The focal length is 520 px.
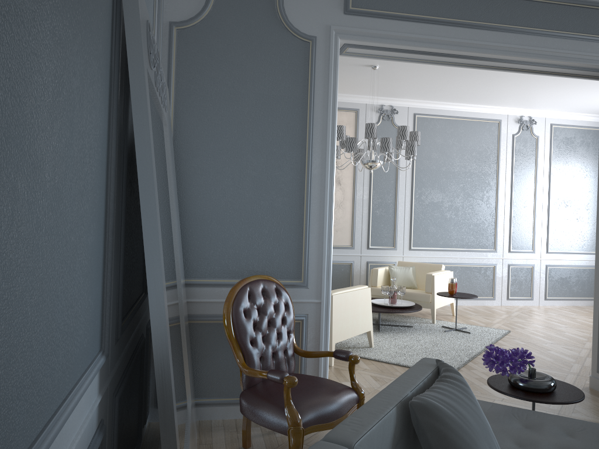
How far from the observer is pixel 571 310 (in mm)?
7050

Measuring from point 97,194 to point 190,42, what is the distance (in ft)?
6.08

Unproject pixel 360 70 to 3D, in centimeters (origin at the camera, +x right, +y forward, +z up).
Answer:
(65, 560, 157)

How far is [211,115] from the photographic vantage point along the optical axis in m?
2.87

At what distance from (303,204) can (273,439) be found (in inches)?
49.7

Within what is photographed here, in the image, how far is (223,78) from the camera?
288 centimetres

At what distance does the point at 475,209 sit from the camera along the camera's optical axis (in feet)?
23.4

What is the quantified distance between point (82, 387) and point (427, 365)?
1066 millimetres

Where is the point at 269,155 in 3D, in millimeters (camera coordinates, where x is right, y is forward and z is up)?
(-167, 2931, 337)

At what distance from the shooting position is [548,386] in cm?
231

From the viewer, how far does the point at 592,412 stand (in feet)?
10.5

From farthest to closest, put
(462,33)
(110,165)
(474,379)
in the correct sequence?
(474,379) → (462,33) → (110,165)

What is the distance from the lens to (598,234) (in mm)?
3676

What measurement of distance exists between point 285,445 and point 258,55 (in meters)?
2.08

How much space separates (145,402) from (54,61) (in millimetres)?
2109

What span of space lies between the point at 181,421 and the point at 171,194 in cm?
108

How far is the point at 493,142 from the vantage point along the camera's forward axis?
283 inches

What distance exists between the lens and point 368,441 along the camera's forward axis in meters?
1.15

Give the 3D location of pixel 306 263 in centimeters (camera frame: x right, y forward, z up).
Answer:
(4, 296, -27)

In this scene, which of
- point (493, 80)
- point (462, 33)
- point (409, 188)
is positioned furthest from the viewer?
point (409, 188)

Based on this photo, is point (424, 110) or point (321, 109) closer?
point (321, 109)

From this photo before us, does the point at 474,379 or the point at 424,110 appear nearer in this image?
the point at 474,379

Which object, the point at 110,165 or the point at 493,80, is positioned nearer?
the point at 110,165
